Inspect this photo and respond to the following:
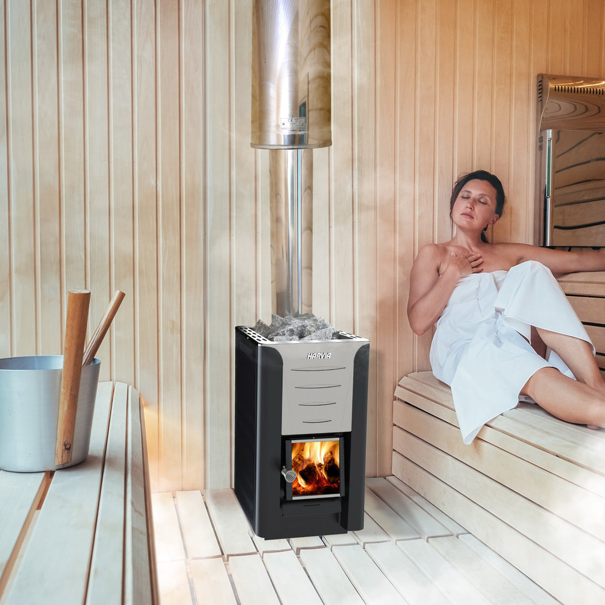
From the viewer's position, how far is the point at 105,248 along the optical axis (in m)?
2.10

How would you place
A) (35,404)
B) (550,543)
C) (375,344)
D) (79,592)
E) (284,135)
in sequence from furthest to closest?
(375,344)
(284,135)
(550,543)
(35,404)
(79,592)

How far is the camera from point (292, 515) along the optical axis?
5.87 ft

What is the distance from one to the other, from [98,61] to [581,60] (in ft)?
6.23

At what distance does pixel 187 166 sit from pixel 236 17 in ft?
1.85

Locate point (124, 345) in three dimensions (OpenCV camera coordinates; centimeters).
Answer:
(-63, 15, 213)

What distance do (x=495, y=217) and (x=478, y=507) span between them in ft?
3.76

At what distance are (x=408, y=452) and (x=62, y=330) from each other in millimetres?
1320

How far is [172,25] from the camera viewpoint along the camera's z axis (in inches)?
83.8

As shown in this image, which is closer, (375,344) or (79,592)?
(79,592)

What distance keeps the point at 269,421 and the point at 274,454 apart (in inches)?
3.9

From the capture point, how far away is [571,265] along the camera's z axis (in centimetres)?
238

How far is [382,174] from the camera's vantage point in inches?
92.1

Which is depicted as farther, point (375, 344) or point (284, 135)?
point (375, 344)

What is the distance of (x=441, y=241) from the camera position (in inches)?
94.5

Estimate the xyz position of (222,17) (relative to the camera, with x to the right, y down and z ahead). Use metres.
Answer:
(-0.29, -1.02, 2.16)

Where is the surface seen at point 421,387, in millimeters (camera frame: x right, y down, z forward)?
(434, 311, 2203)

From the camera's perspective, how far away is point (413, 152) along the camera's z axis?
2.37 m

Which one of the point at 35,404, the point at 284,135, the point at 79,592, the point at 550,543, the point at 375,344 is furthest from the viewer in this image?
the point at 375,344

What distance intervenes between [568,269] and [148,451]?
1.75 m

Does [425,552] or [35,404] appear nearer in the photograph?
[35,404]

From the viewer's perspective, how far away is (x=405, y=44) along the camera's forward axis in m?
2.33

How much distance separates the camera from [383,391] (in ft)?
7.81
